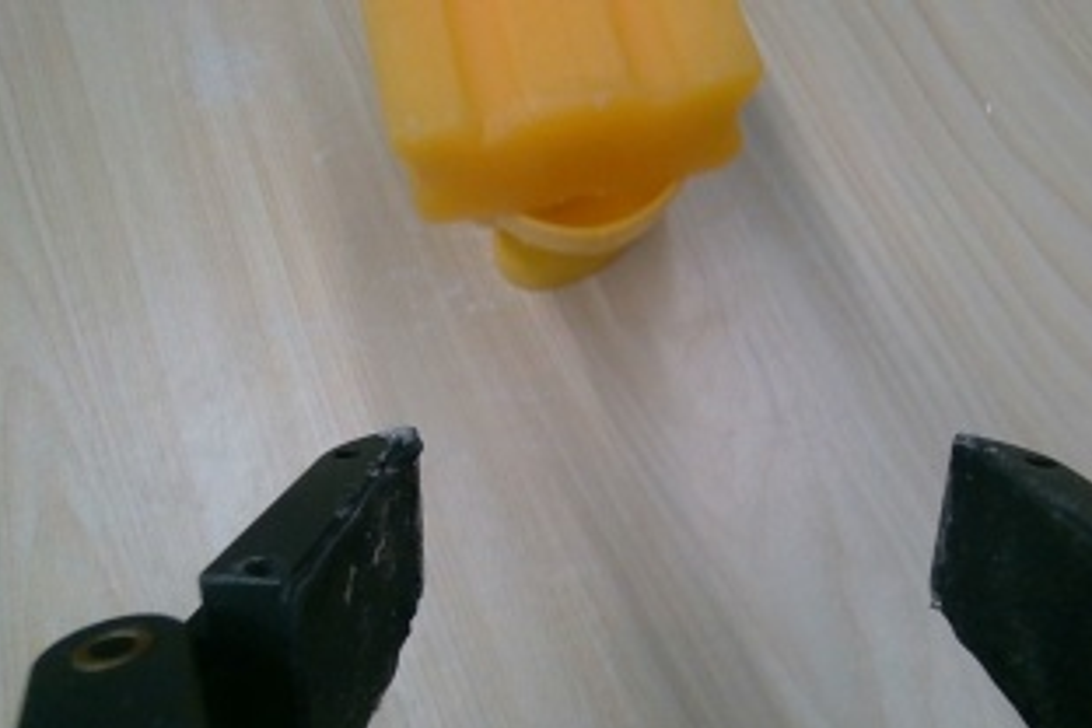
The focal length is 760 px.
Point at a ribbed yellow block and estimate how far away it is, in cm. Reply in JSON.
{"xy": [561, 99], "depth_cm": 13.9}
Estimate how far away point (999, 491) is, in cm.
8.6
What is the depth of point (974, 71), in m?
0.243
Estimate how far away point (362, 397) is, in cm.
21.1
